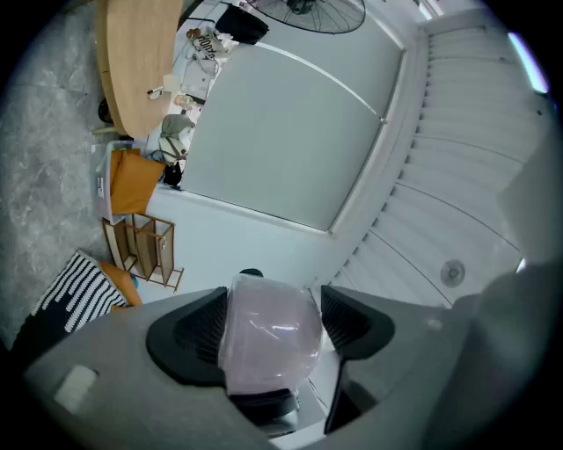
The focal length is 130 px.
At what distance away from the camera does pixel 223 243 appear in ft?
4.596

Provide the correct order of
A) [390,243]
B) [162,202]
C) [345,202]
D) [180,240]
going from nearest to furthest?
[162,202] → [180,240] → [390,243] → [345,202]

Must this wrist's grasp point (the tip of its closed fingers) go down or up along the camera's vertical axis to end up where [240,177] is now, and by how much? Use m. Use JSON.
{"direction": "up", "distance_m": 0.543}

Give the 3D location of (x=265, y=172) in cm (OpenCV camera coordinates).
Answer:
(-15.7, -55.5, 138.4)

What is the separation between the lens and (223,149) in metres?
1.174

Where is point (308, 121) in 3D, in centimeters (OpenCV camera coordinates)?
(31.4, -111.5, 122.2)

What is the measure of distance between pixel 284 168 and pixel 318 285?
1.995 metres

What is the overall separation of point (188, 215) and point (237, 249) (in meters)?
0.646

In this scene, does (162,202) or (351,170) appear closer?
(162,202)

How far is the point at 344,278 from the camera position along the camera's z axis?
1962 mm

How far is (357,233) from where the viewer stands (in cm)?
179.5

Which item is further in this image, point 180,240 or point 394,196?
point 394,196

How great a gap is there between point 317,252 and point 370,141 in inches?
69.80

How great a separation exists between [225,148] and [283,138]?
610 mm

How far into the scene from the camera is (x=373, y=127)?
136.5 cm

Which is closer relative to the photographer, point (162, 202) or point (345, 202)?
point (162, 202)

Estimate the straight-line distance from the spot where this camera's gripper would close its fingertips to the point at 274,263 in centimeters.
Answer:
168.7

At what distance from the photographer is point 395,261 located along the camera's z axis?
1.299 m

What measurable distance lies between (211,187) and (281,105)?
44.82 inches

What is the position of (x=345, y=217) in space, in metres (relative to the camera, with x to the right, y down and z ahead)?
(0.964, -0.088, 1.826)

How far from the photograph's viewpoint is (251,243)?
149.7cm

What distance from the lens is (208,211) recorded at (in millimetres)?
1211

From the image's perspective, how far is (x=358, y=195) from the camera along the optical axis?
1.665m

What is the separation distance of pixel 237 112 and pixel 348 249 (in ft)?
7.489

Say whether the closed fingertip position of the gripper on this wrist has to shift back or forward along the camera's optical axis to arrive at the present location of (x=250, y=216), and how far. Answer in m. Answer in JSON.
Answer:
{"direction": "forward", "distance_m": 1.292}

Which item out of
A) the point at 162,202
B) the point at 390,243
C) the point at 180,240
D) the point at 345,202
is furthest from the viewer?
the point at 345,202

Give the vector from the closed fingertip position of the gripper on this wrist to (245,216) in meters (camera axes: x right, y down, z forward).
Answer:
(-0.361, -0.125, 1.248)
